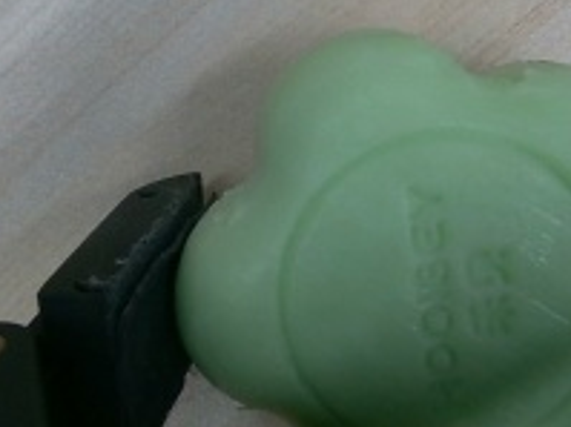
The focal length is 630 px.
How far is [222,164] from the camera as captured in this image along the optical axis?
0.352 ft

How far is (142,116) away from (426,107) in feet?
0.185

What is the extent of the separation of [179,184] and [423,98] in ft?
0.146

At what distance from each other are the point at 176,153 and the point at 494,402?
0.212ft

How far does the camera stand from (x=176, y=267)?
0.080 m

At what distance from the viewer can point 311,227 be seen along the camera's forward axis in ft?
0.228

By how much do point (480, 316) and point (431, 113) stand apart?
24 millimetres

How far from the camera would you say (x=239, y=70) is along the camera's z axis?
0.343ft

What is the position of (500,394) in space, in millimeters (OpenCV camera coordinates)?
(25, 21, 71)

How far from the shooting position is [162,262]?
0.077 meters

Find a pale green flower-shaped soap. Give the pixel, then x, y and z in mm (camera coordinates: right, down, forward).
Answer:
(431, 293), at (17, 9, 69)

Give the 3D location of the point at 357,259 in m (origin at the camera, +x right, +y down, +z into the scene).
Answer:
(0.008, 0.005, 0.070)

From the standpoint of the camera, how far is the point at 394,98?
0.220 ft

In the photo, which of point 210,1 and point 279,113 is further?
point 210,1

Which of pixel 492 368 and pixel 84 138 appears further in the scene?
pixel 84 138

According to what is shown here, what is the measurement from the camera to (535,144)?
0.218 ft

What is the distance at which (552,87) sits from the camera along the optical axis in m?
0.069
